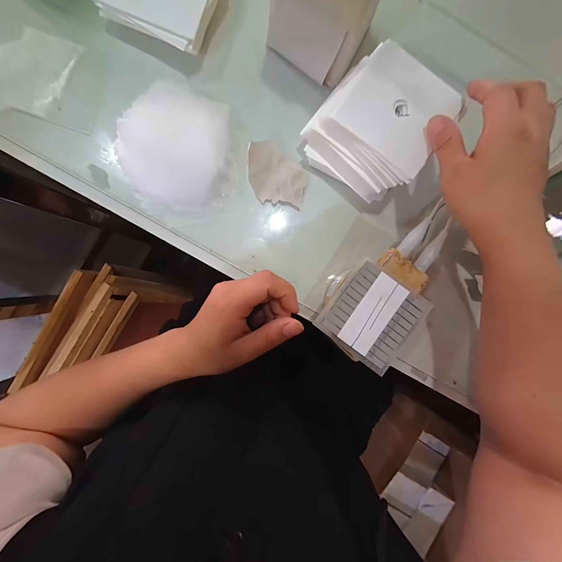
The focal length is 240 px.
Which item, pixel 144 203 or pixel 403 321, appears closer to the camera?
pixel 403 321

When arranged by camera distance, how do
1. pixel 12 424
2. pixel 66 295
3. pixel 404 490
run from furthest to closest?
pixel 404 490 > pixel 66 295 > pixel 12 424

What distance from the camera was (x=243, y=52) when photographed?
0.284 meters

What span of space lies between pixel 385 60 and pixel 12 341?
931mm

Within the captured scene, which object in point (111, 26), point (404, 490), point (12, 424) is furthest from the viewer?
point (404, 490)

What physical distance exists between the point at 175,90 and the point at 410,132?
0.840 ft

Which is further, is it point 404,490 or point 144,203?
point 404,490

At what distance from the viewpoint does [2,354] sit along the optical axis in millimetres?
603

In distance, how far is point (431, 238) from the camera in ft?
0.848

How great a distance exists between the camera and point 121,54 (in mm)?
273

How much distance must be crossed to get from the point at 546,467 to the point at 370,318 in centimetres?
17.2

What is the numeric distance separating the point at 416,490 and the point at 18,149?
1.142 meters

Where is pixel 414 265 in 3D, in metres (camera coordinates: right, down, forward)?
(0.143, -0.017, 0.258)

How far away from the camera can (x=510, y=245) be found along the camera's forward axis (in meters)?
0.191

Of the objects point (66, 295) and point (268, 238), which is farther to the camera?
point (66, 295)

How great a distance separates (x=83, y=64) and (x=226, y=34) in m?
0.163

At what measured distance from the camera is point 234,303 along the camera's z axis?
190 mm

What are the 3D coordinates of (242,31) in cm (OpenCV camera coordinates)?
(-4.5, -29.2, 28.2)

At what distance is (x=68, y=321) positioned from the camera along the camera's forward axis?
1.813 ft

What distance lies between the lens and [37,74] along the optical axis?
25.5cm

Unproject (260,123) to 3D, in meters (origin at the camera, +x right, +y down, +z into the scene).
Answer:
(-0.024, -0.185, 0.283)

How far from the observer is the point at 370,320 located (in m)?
0.244

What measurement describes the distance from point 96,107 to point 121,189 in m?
0.093
